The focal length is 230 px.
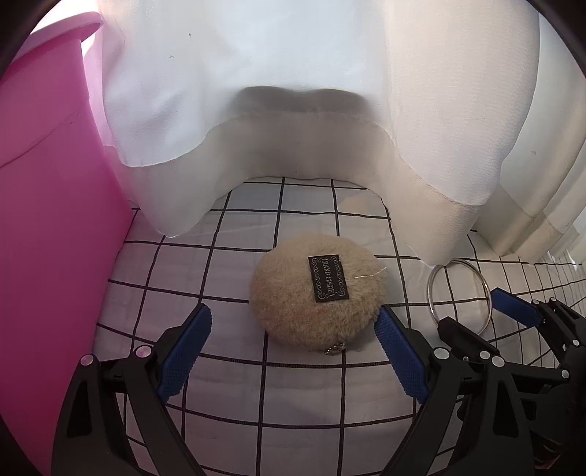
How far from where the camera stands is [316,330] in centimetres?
9.8

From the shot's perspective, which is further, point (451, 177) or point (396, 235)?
point (396, 235)

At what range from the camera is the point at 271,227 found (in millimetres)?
176

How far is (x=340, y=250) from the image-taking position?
4.60 inches

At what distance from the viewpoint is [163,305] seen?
13.5 centimetres

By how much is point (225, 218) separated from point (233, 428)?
0.156 meters

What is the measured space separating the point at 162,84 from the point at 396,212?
0.187 meters

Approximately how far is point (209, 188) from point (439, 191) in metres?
0.166

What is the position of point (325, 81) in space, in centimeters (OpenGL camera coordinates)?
(2.5, 12.5, -13.7)

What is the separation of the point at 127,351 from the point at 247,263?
11.3 centimetres

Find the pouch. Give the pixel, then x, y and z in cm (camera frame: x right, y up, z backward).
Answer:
(317, 294), at (1.1, -2.3, -10.1)

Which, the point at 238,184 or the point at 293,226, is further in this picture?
the point at 238,184

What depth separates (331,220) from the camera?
0.181 m

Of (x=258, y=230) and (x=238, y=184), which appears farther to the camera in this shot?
(x=238, y=184)

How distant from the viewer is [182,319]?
131 mm

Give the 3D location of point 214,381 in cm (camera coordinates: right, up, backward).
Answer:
(-4.8, -8.2, -11.1)

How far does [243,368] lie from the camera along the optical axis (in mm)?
117

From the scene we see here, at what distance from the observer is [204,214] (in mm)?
181

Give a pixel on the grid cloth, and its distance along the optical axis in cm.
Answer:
(300,395), 10.9 cm
